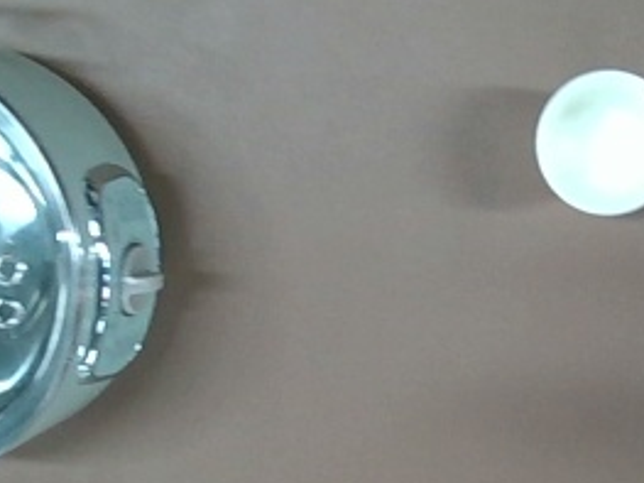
the spot at pixel (295, 457) z-depth:
63 cm
the spot at pixel (253, 204) z distance from camera:
62 cm
the spot at pixel (471, 430) z-depth:
61 cm
d(the spot at pixel (253, 204), the spot at pixel (498, 243)):
16 cm
the spot at pixel (593, 378) range from camera:
60 cm
